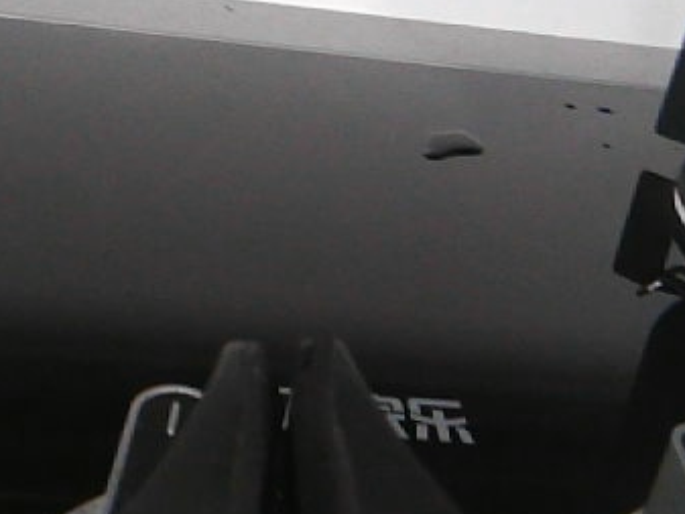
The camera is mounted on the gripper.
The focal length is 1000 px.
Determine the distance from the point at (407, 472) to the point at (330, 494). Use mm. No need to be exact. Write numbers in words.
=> Seven millimetres
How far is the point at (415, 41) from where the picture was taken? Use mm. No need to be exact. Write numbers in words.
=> Five hundred twenty-nine millimetres
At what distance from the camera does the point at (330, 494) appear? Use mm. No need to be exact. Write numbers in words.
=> Eighty-six millimetres
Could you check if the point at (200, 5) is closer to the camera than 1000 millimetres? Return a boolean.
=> True
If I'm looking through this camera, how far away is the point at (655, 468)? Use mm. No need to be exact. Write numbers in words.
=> Two hundred fifty millimetres
